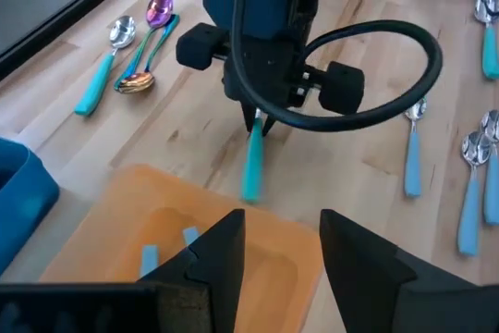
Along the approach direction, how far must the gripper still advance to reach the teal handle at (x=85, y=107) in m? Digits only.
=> 0.279
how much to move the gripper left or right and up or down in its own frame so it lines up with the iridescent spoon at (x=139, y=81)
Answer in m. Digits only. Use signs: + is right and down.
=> (-0.165, -0.030)
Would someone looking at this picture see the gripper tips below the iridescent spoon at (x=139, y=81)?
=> yes
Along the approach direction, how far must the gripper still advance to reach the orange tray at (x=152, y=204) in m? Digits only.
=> 0.188
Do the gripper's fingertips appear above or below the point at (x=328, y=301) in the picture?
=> above
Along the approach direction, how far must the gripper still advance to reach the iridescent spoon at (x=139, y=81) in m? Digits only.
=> 0.310
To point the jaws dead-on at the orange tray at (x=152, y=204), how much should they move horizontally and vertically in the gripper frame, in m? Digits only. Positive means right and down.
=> (-0.121, 0.088)
